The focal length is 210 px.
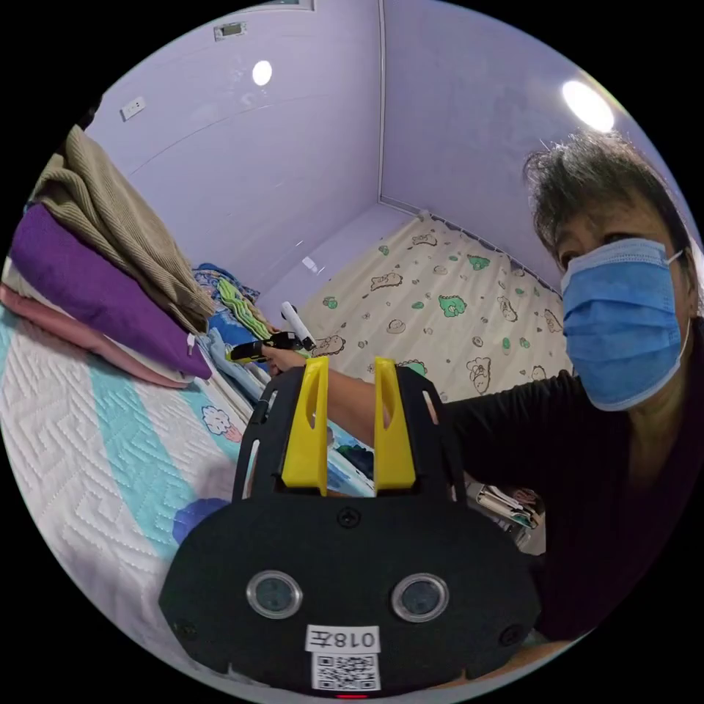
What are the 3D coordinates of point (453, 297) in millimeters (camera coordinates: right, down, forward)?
(947, -586, 1805)

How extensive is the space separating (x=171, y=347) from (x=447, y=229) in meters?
2.975

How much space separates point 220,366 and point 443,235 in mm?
2693

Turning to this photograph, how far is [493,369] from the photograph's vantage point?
1.548 m

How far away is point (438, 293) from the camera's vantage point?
1816mm

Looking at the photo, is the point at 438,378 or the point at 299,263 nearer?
the point at 438,378

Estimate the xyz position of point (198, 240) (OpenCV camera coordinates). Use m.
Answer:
(-1.194, -0.893, 1.150)

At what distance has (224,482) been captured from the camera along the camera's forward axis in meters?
0.213

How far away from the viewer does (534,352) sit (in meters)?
1.592

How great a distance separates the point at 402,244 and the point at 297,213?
1183 mm

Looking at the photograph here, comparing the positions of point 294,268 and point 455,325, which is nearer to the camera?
point 455,325

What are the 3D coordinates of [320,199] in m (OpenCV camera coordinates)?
(-0.382, -1.737, 1.846)

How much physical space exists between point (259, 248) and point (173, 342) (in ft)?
5.967

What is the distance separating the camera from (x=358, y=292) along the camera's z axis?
1872mm

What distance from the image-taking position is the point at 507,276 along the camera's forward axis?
1.920 meters

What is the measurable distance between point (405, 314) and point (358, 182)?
1908mm

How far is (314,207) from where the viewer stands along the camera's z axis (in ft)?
6.153

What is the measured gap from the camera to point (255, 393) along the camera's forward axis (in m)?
0.530

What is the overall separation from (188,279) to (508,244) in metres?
3.126

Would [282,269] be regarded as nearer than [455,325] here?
No

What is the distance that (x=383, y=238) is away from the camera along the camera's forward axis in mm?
2124
